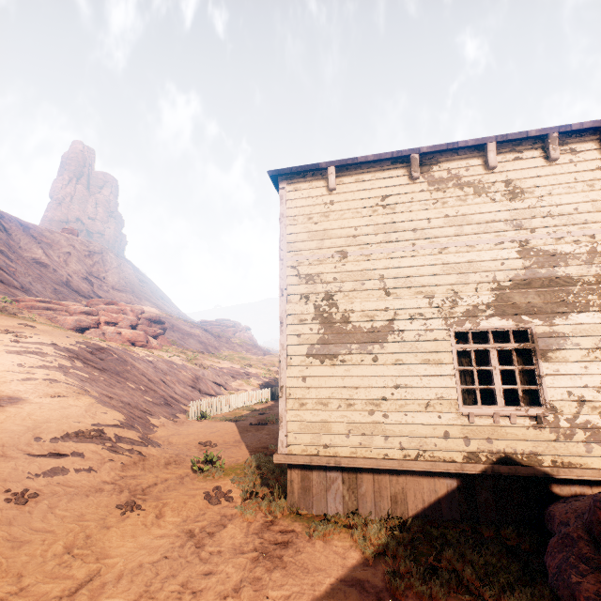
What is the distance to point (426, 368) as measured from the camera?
564 centimetres

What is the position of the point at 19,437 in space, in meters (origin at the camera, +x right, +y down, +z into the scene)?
(-6.90, 3.35, 7.37)

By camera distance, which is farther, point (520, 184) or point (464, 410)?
point (520, 184)

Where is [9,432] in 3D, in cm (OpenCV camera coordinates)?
(-722, 328, 747)

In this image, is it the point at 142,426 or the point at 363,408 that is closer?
the point at 363,408

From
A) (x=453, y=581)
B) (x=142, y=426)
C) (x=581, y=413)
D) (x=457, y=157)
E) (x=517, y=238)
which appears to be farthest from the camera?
(x=142, y=426)

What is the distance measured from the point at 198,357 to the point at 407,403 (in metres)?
30.6

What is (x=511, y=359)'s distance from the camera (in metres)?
14.1

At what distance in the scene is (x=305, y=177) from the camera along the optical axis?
23.0 feet

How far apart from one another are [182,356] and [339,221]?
93.4 feet

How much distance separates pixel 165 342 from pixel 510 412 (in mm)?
34110

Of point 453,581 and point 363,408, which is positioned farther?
point 363,408

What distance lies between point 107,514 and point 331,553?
4243 mm

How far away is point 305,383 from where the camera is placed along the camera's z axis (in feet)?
19.8

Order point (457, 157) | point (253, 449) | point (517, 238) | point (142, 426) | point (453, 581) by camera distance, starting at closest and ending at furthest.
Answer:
point (453, 581), point (517, 238), point (457, 157), point (253, 449), point (142, 426)

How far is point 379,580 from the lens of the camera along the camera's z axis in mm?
3873

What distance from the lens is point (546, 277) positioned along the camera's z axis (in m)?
5.52

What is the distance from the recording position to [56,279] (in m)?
43.8

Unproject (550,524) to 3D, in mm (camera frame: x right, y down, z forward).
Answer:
(3500, 3133, 4203)

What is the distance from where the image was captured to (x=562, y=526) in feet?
12.9

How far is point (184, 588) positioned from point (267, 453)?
609cm

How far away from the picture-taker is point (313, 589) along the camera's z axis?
147 inches

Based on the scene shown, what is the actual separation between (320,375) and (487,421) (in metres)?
3.03
